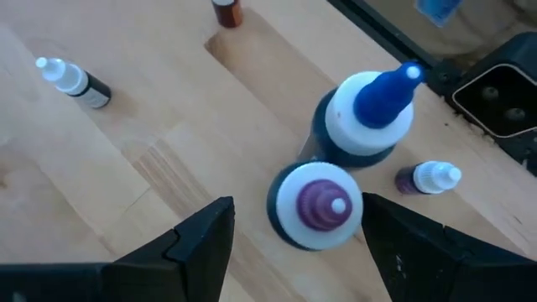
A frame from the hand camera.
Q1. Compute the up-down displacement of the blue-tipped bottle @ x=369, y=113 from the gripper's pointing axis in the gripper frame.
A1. Up 40 millimeters.

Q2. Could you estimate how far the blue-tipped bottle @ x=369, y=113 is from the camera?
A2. 74 millimeters.

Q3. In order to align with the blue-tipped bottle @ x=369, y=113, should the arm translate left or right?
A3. Right.

